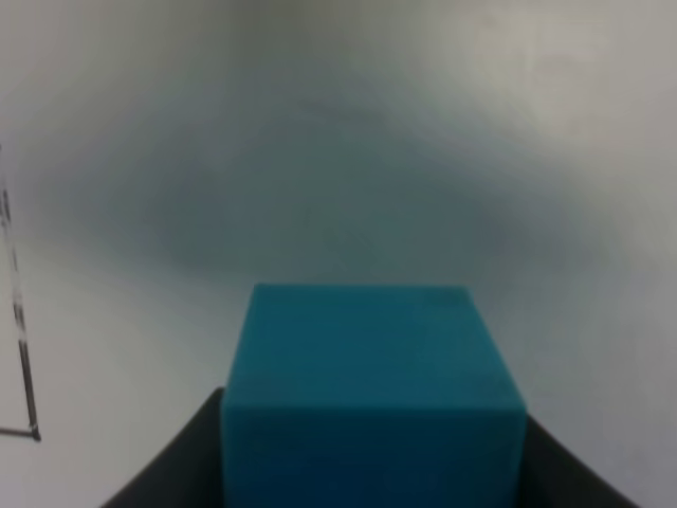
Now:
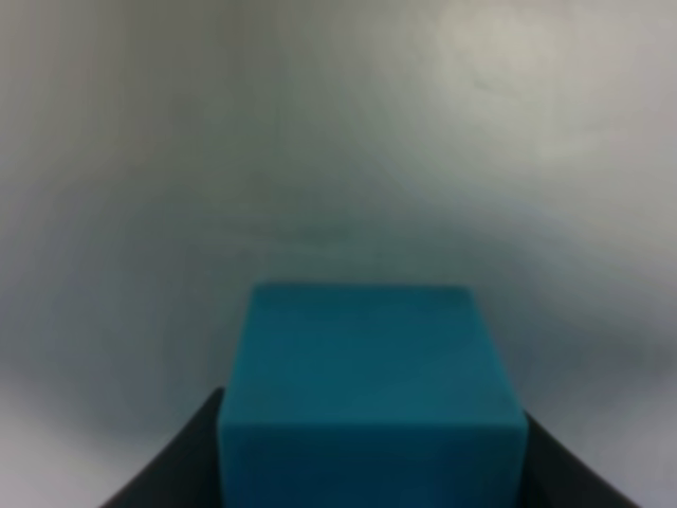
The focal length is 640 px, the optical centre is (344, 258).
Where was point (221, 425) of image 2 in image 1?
on the gripper
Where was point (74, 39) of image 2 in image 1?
out of view
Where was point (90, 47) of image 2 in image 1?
out of view
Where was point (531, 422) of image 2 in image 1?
on the gripper
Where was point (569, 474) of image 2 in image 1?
on the gripper
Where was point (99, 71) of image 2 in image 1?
out of view
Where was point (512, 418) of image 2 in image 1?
on the gripper
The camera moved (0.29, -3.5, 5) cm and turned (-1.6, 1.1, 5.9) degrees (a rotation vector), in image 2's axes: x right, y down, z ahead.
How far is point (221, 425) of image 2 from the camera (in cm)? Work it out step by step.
In image 1: it moves with the camera, so can't triangulate
Depth ≈ 8.8 cm
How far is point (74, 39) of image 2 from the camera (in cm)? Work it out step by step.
In image 1: out of view, so can't triangulate
Depth ≈ 9.8 cm
